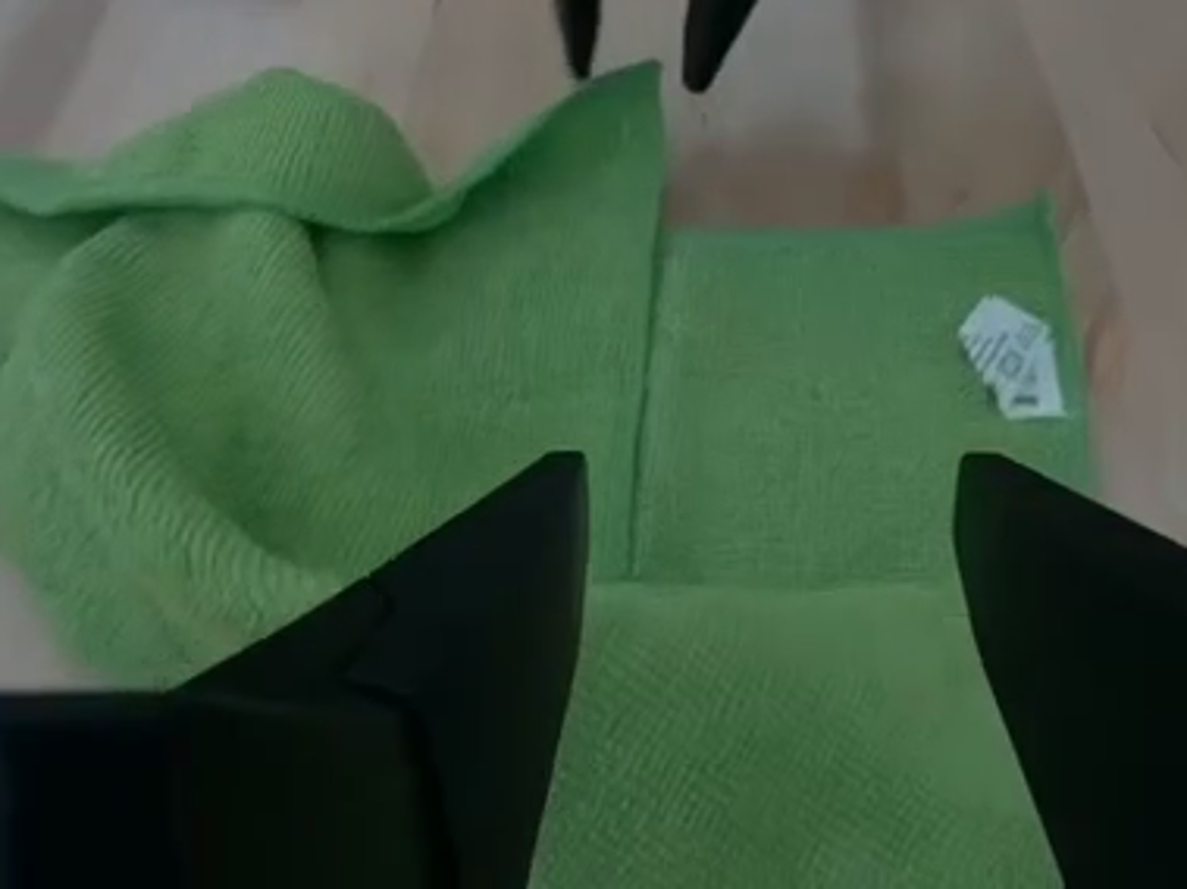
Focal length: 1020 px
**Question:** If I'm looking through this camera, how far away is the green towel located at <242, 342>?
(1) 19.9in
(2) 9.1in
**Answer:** (2)

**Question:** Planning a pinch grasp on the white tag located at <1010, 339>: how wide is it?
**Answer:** 0.7in.

